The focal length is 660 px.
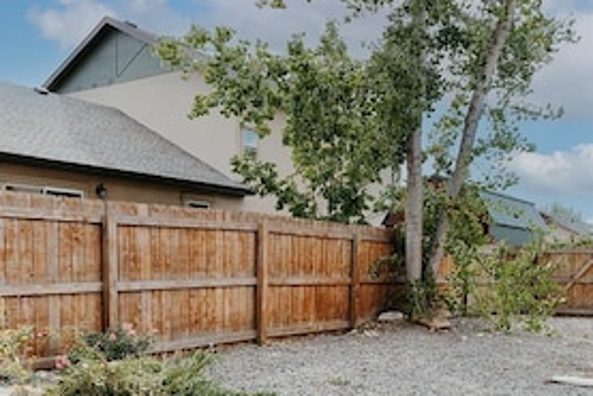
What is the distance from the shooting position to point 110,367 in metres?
4.79

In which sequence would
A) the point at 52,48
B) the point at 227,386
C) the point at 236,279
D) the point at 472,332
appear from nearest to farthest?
1. the point at 227,386
2. the point at 236,279
3. the point at 472,332
4. the point at 52,48

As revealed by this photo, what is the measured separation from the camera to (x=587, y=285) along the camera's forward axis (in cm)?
1560

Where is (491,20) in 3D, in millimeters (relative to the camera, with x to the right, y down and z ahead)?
(3212, -2839, 11293)

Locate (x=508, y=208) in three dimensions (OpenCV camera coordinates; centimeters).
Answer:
(890, 57, 2765)

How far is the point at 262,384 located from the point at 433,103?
6577mm

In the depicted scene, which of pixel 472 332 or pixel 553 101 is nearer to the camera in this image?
pixel 472 332

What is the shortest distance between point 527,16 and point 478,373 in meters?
7.32

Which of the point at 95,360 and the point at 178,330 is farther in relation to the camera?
the point at 178,330

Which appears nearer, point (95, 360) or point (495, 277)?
point (95, 360)

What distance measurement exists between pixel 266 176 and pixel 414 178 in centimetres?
379

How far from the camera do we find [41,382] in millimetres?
5428

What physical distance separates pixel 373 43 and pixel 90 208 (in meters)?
5.95

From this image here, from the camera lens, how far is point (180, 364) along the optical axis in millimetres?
5542

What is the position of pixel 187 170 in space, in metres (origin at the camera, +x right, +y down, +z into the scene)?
(-2.19, -0.49, 13.52)

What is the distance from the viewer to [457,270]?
11.7 m

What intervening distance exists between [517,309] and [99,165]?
7.24 m

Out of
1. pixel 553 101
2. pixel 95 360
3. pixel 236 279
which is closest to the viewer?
pixel 95 360

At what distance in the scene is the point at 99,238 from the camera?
710cm

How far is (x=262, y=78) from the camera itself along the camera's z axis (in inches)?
445

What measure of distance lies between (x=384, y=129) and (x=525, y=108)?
3172 millimetres

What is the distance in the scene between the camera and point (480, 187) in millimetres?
12130

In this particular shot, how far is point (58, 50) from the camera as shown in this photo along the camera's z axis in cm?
1839
